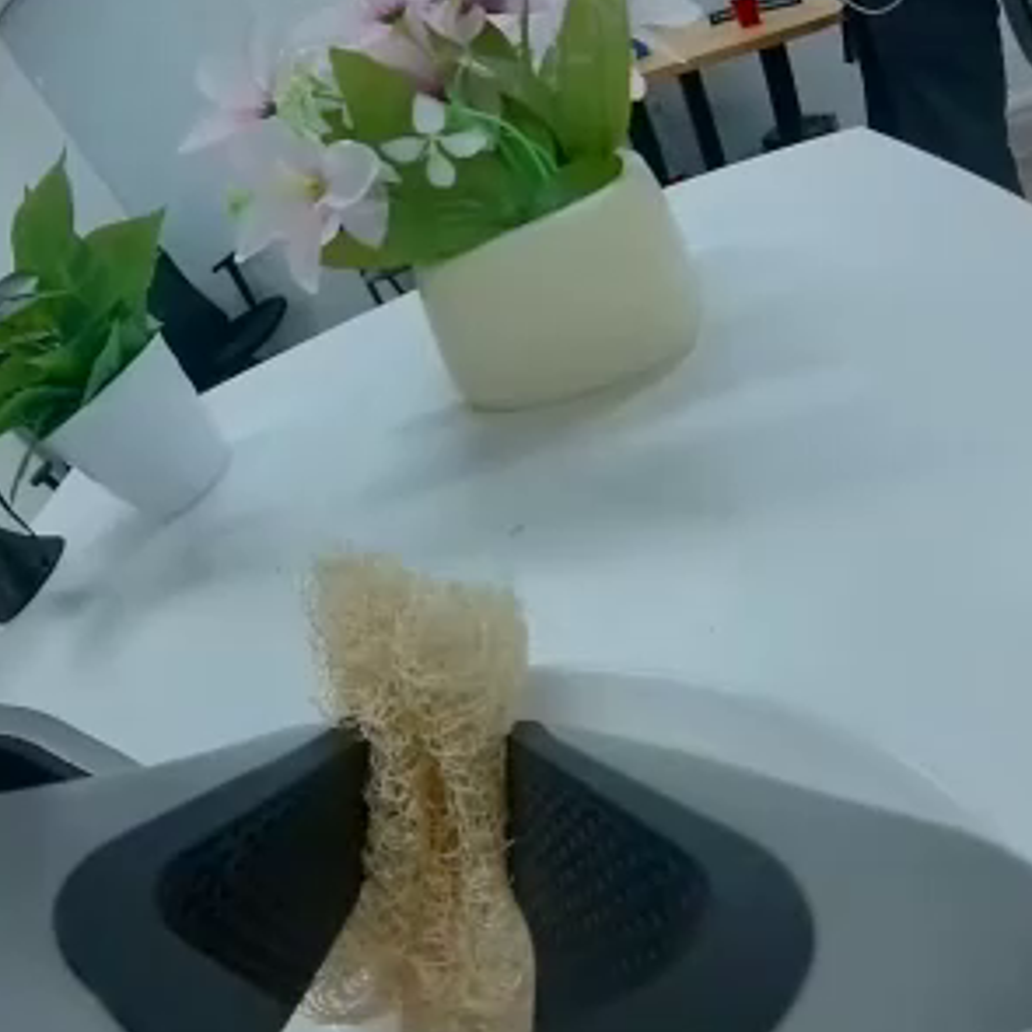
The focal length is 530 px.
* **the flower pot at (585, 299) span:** 11.1 centimeters.
